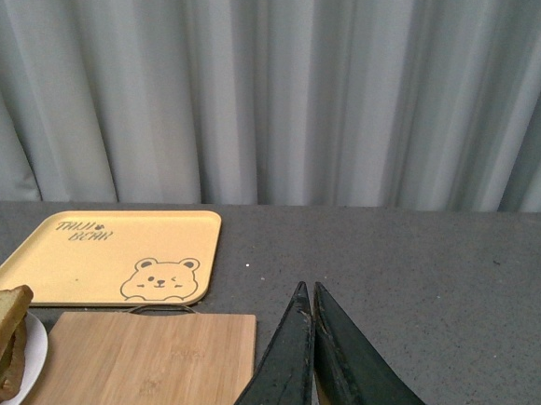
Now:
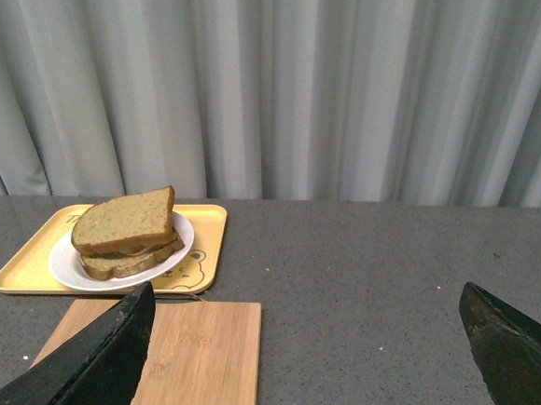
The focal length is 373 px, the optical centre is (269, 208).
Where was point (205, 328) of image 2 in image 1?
[198, 342]
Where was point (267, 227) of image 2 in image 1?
[262, 234]
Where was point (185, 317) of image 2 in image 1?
[177, 331]
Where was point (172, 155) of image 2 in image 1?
[165, 159]
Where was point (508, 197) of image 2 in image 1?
[508, 202]
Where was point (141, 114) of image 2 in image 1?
[133, 117]
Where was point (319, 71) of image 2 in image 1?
[315, 74]
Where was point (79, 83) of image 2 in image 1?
[69, 86]
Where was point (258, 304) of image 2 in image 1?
[253, 316]
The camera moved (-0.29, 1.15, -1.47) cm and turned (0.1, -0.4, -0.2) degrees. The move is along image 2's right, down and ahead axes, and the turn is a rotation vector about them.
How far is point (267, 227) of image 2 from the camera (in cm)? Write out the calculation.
Match in image 1: (262, 234)
Lens distortion: small
Corrected for the turn = (262, 234) rotated by (-0.1, 0.4, 0.2) degrees = (265, 235)
Shift in y = 235 - 227 = 8 px, too small to triangulate
Estimated depth ≈ 64.5 cm
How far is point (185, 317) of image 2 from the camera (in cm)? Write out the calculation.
Match in image 1: (177, 331)
Lens distortion: small
Corrected for the turn = (177, 331) rotated by (-0.1, 0.4, 0.2) degrees = (179, 331)
Shift in y = 331 - 317 = 14 px
Pixels from centre = 331 - 208 = 123 px
Depth = (focal length * move down - pixels from centre * move ahead) / shift = (373 * 1.15 - 123 * (-1.47)) / 14 = (428.95 - (-180.81)) / 14 = 609.76 / 14 = 43.6 cm
